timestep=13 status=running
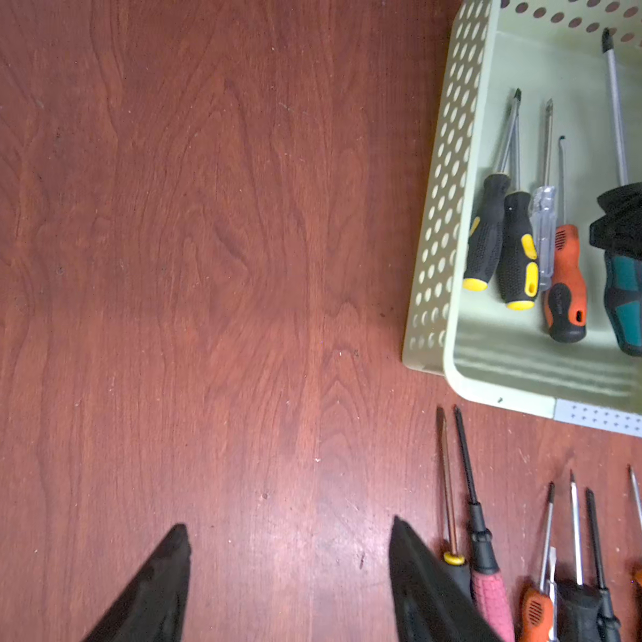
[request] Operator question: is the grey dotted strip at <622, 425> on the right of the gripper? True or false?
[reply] true
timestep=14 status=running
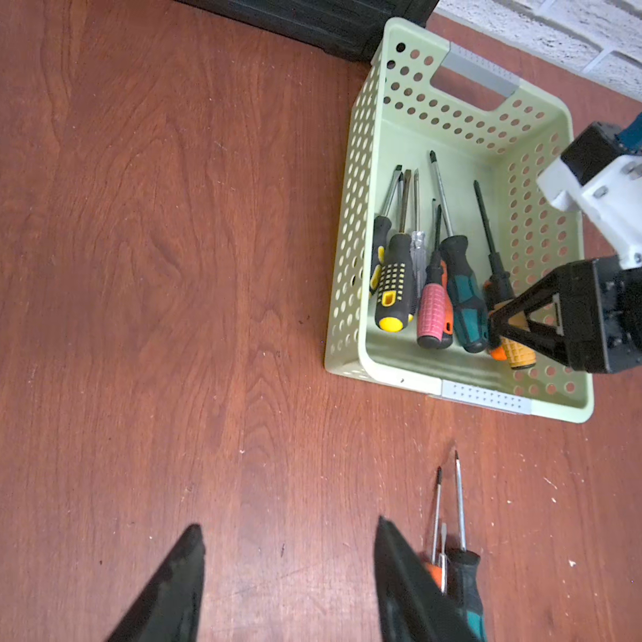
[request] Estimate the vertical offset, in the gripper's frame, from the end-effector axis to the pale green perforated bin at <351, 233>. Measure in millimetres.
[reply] up: 16
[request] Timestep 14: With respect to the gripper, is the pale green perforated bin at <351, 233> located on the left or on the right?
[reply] right
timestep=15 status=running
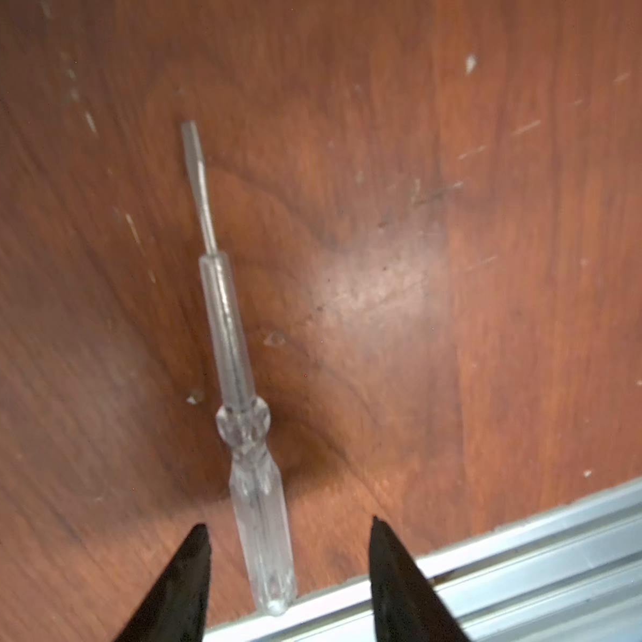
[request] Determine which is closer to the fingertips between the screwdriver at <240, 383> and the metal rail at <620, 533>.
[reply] screwdriver
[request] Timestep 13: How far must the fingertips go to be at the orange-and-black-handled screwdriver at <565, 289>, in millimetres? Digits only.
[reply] 278
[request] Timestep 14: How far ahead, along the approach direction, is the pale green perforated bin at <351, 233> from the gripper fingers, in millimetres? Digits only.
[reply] 240
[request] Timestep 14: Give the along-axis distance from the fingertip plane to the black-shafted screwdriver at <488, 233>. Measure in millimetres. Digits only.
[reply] 339
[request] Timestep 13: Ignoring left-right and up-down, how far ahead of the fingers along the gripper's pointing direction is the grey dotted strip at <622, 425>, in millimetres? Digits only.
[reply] 91
